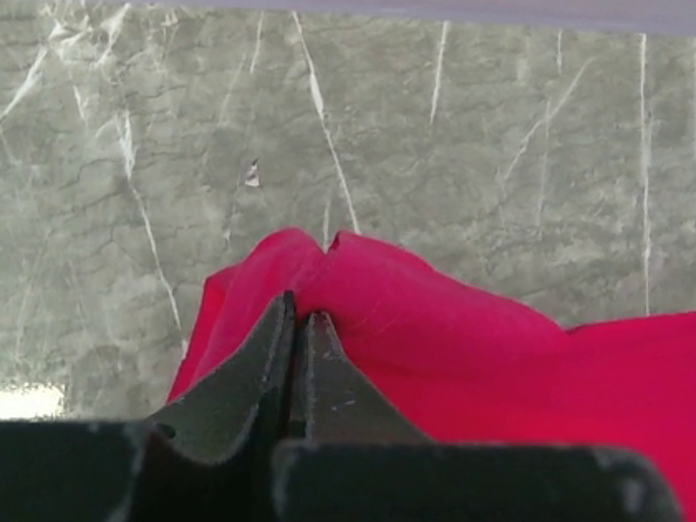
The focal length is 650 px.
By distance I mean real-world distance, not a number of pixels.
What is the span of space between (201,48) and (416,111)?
0.391ft

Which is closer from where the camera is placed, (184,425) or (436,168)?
(184,425)

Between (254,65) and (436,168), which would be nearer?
(254,65)

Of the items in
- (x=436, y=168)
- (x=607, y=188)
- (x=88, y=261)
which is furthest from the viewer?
(x=607, y=188)

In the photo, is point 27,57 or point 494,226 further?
point 494,226

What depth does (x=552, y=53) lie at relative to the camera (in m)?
0.40

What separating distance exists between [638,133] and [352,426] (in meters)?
0.39

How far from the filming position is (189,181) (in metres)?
0.30

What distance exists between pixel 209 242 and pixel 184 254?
1.3 cm

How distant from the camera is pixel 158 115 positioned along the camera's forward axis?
0.30m

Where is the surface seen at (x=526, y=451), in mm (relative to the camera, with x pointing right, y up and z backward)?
(9, -10, -34)

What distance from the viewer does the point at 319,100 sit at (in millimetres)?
335

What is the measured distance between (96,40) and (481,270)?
0.23 metres

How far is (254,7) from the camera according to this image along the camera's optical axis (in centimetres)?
33.1

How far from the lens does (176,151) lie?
0.30 meters

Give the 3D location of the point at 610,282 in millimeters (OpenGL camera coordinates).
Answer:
(151, -12, -378)

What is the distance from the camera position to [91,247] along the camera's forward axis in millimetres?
282

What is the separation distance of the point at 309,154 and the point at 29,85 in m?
0.13

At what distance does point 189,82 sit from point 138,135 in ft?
0.12

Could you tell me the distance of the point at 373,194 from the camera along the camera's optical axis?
33.5 cm

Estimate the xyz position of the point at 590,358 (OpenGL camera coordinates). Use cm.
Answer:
(12.5, -5.0, -34.0)

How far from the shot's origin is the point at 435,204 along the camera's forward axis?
34.7 centimetres

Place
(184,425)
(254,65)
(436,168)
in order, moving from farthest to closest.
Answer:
(436,168) → (254,65) → (184,425)
